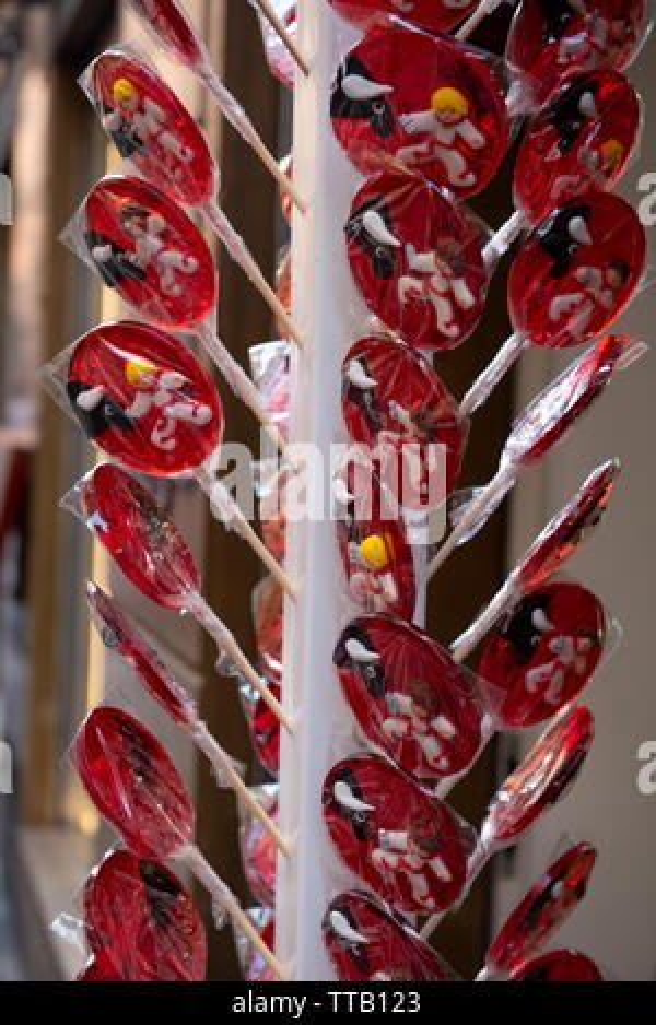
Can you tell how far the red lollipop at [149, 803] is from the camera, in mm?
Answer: 754 mm
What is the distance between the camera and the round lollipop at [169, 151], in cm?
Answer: 74.9 cm
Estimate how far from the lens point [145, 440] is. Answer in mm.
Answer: 739 mm
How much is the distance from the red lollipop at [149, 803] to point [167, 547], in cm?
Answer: 9.6 cm
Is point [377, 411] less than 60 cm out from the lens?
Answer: no
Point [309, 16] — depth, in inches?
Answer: 30.3 in
